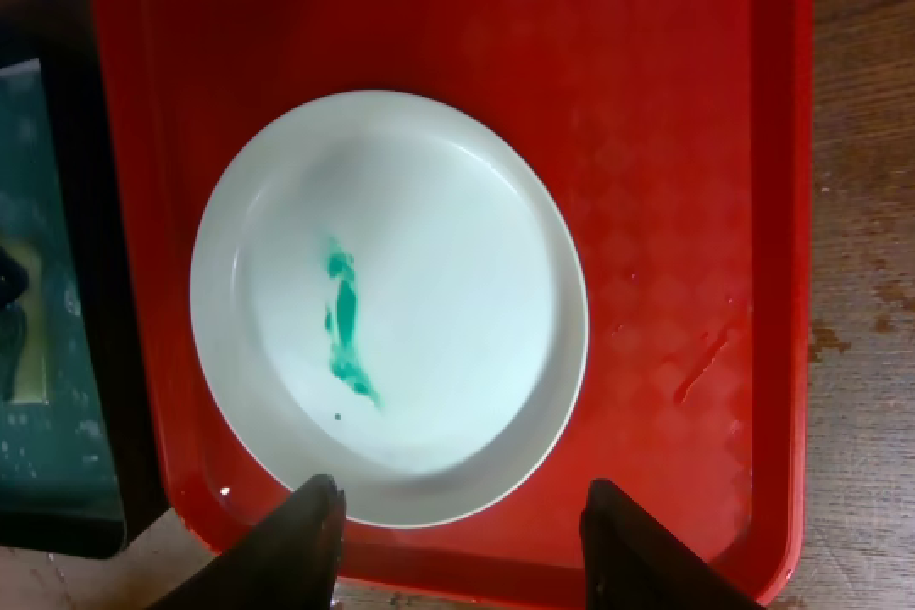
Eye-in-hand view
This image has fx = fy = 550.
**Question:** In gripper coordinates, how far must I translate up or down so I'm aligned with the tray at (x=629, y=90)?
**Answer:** 2.3 inches up.

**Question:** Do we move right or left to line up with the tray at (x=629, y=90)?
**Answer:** Right.

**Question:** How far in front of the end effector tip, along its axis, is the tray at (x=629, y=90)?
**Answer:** 6.1 inches.

